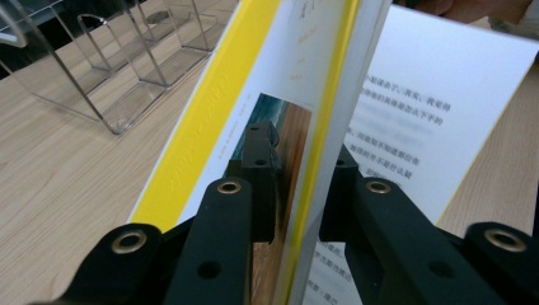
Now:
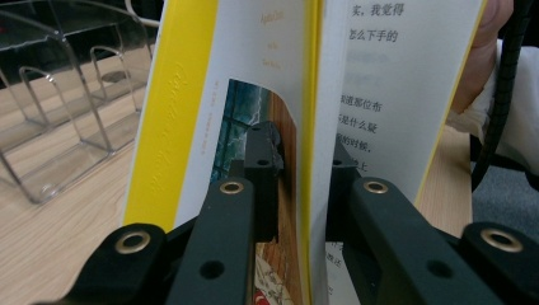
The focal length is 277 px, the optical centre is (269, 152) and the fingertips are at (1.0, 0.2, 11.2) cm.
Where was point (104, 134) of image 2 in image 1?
[159, 71]
